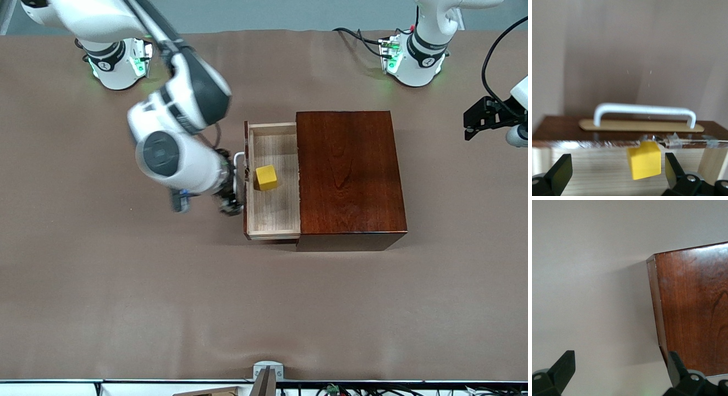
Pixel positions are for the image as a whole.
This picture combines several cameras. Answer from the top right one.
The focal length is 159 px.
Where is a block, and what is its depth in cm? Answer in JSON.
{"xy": [644, 160], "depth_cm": 23.4}
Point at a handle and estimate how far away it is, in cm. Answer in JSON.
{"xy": [644, 109], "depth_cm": 23.2}
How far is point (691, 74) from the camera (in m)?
0.389
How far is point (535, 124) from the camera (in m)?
0.356
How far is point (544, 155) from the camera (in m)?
0.236
